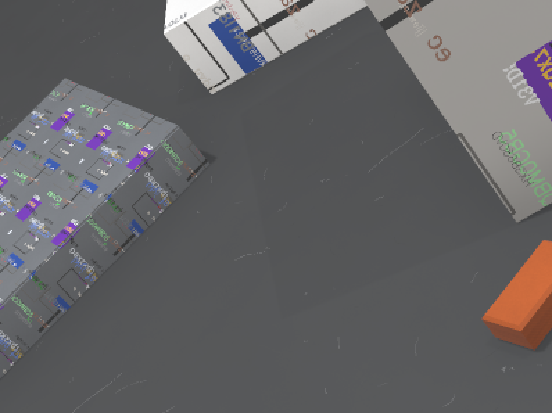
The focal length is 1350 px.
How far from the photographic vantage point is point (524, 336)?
46.7cm

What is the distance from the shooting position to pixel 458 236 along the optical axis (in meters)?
0.541

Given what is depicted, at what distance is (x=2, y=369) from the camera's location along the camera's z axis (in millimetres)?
664

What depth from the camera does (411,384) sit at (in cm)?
49.5

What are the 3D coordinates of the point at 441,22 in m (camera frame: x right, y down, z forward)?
(0.057, -0.063, 0.475)

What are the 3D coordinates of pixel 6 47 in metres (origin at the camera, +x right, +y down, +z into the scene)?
(-0.200, -0.118, 0.998)

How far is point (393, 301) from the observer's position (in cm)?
53.5

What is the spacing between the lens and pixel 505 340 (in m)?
0.482

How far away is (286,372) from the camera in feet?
1.774

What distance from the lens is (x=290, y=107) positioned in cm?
69.0

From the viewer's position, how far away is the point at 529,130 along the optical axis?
1.651 ft
